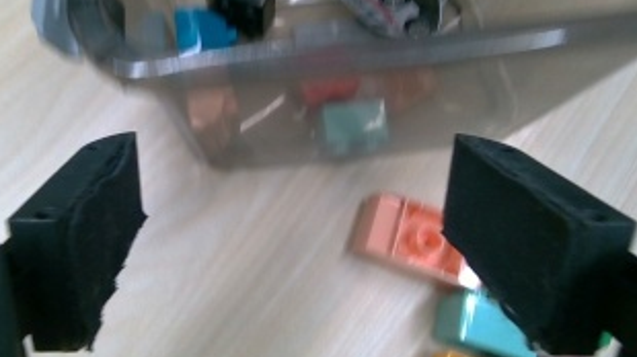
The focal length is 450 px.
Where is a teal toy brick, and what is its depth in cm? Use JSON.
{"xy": [352, 120], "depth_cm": 19.6}
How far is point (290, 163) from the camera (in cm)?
25.1
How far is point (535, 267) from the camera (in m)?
0.073
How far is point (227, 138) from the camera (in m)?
0.209
